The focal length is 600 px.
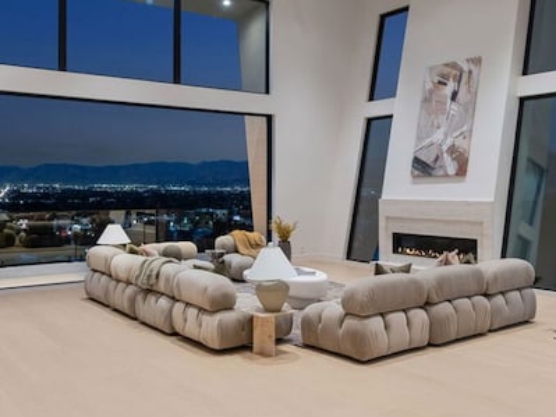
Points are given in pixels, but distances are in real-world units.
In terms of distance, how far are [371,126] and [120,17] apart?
4971mm

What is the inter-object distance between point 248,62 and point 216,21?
36.6 inches

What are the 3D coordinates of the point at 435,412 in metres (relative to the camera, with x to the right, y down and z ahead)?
(1.02, 1.31, 3.91)

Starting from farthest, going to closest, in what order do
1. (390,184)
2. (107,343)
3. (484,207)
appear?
(390,184) > (484,207) > (107,343)

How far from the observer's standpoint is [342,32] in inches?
466

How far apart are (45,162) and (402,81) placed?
244 inches

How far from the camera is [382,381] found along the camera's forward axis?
4.54 meters

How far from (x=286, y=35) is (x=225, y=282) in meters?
6.89

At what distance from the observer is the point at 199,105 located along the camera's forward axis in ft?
33.6

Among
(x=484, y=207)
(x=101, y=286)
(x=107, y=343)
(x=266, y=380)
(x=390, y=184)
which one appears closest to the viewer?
(x=266, y=380)

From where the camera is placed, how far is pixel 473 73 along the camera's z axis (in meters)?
9.34

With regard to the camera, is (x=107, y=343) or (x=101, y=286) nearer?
(x=107, y=343)

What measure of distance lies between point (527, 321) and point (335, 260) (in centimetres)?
542

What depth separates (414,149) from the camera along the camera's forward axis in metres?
10.1

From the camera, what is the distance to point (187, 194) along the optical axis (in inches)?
429

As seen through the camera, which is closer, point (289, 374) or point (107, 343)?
point (289, 374)

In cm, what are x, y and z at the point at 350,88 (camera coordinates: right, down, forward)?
(146, -240, 1197)

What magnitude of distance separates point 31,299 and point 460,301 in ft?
17.6

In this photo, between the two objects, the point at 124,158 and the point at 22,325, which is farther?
the point at 124,158

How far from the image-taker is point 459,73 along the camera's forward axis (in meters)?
9.54

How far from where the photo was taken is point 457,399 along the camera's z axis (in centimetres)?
414

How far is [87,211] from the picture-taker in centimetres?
979

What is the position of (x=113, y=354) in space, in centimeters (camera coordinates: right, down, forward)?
(-140, 125, 532)
